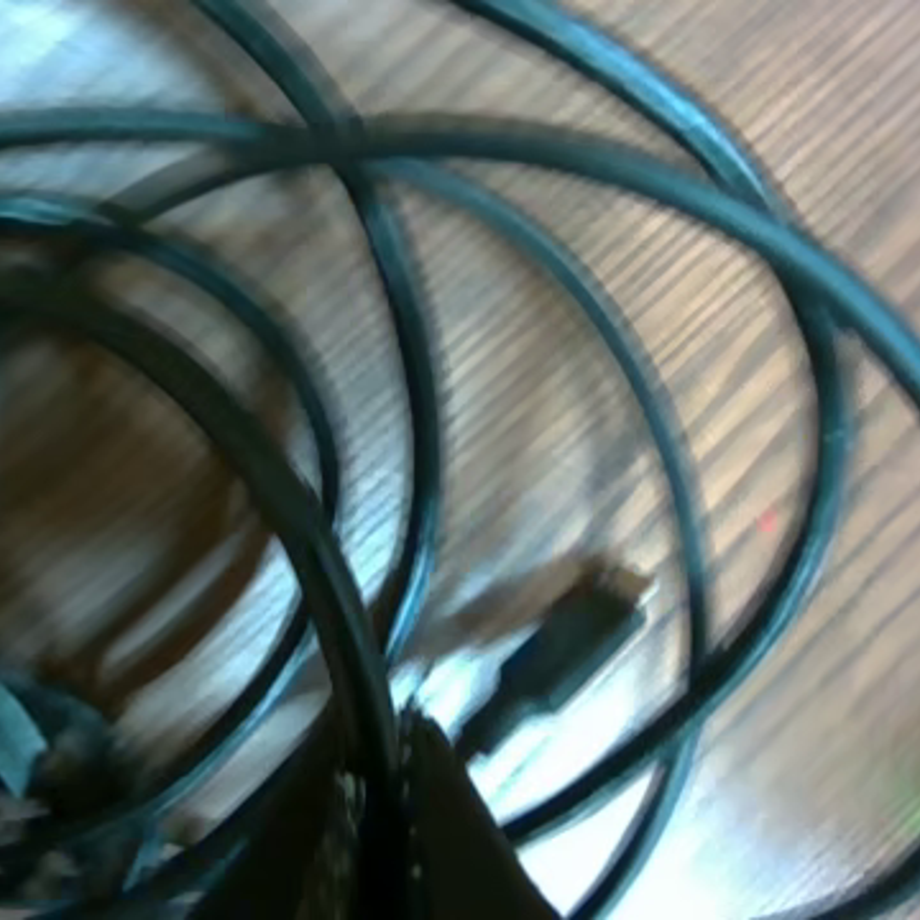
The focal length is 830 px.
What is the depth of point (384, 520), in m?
0.124
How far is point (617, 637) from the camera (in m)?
0.138
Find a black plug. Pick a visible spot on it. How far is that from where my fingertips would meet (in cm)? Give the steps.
Where the fingertips would meet: pixel (382, 755), depth: about 9.5 cm
Black plug: pixel (596, 614), depth: about 13.6 cm
Forward = object depth - fingertip depth = 13.6 - 9.5 = 4.1 cm
Right of the fingertips: about 3.5 cm
Down from the fingertips: about -0.9 cm
Total distance = sqrt(forward^2 + right^2 + down^2) = sqrt(4.1^2 + 3.5^2 + (-0.9)^2) = 5.5 cm
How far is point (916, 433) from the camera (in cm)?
15.1
